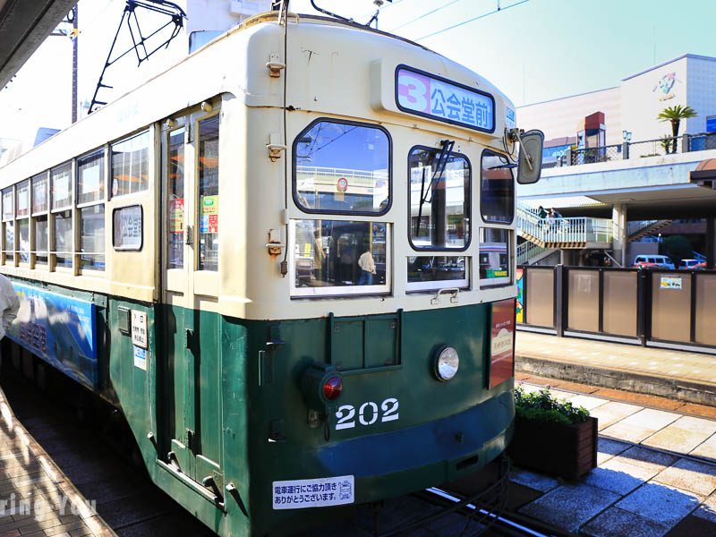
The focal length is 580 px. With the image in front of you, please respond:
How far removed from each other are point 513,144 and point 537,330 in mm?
8093

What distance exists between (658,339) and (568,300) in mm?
1778

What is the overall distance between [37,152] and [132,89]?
2729 mm

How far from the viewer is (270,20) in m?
3.13

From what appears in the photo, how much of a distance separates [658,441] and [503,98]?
13.0ft

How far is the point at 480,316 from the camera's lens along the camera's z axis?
3.99 metres

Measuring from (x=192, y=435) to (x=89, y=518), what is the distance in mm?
1462

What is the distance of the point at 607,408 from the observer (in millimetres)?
7135

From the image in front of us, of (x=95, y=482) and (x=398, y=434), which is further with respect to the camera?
(x=95, y=482)

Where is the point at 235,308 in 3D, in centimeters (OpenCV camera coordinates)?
(-63, 21, 301)

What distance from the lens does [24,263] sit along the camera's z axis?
22.5ft

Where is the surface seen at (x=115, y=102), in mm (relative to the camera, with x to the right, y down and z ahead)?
(-1854, -1271, 4429)

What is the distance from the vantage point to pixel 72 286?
5.11 metres

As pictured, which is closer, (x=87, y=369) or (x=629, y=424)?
(x=87, y=369)

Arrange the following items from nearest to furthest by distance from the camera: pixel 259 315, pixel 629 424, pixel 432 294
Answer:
pixel 259 315 → pixel 432 294 → pixel 629 424

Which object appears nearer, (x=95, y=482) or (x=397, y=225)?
(x=397, y=225)

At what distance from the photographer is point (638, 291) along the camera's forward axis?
994 cm

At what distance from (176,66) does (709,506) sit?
4949 millimetres

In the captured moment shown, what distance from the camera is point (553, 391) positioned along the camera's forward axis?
797 cm

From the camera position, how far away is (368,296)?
10.8ft

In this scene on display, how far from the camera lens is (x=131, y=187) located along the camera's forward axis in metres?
4.04

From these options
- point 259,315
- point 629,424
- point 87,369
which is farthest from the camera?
point 629,424

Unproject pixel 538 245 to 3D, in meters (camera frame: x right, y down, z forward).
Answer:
(7.98, -1.01, 25.81)
